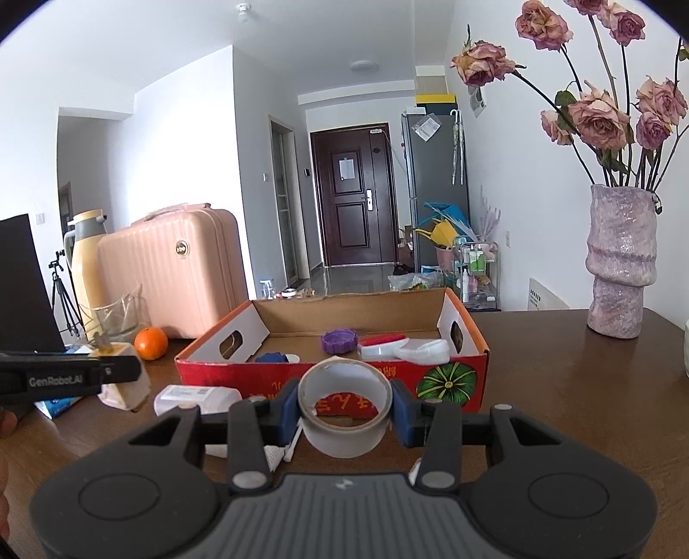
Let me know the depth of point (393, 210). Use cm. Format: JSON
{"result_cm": 445.1}
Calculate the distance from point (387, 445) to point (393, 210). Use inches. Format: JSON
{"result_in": 177.7}
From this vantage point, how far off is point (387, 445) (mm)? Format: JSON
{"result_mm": 271}
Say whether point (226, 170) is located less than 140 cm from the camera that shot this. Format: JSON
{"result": false}
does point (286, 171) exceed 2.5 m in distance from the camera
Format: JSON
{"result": true}
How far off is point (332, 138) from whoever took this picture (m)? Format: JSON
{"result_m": 4.225}
